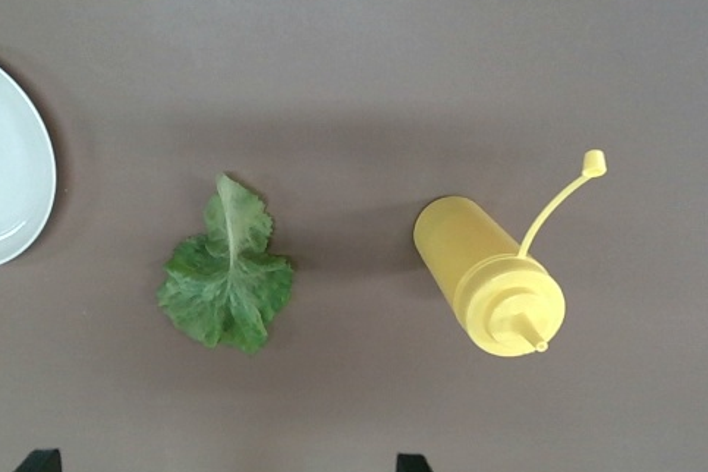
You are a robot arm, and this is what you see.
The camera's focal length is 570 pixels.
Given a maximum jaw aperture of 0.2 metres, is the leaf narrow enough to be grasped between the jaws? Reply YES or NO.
YES
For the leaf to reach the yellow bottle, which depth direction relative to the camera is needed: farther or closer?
closer
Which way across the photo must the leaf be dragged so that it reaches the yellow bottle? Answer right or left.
right
